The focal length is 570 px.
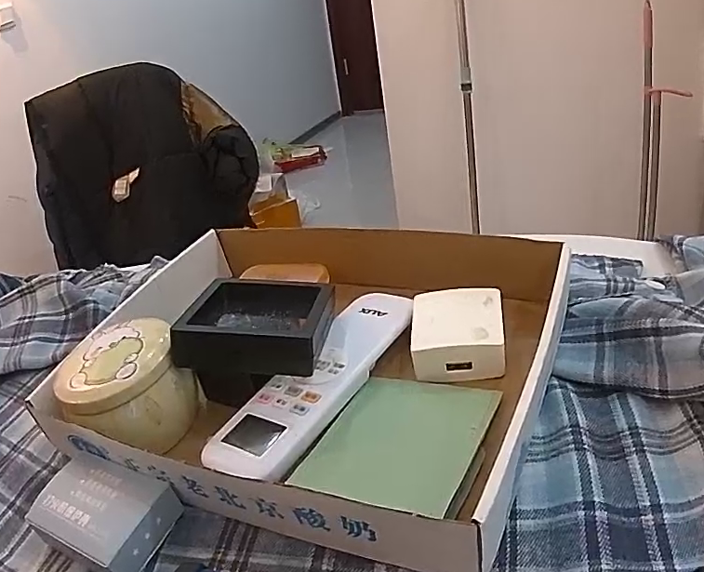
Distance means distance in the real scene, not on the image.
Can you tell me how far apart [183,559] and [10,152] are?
2.060m

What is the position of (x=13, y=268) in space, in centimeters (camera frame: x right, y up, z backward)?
(-123.0, 12.8, -182.2)

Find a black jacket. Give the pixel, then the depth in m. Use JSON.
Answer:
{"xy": [141, 160], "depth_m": 1.440}

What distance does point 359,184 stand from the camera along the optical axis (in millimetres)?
2870

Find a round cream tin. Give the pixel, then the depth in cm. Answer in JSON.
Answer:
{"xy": [127, 383], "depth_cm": 24.2}

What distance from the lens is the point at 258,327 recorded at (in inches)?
10.82

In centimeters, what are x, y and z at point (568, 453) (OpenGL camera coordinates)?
(8.9, -6.7, -21.5)

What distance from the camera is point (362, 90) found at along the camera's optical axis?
4.317 m

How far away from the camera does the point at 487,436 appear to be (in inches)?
9.16

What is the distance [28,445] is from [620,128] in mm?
1567

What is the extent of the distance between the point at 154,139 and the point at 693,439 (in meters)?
1.473

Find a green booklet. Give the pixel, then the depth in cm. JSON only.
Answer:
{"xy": [397, 448], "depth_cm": 23.0}

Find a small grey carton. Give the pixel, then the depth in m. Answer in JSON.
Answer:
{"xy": [104, 523], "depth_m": 0.207}

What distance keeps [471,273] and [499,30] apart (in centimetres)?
137.1

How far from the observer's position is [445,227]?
1789mm

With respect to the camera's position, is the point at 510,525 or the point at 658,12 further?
the point at 658,12

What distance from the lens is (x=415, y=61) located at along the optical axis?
1.574 metres

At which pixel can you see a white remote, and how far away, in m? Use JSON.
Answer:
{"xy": [299, 402], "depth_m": 0.253}

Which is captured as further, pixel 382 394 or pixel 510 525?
pixel 382 394

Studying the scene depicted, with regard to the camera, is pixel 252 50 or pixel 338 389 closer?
pixel 338 389

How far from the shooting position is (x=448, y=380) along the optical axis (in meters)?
0.268

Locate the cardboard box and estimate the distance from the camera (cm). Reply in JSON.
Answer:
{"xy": [430, 532], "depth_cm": 16.3}

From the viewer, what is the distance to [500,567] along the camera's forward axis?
0.178 m
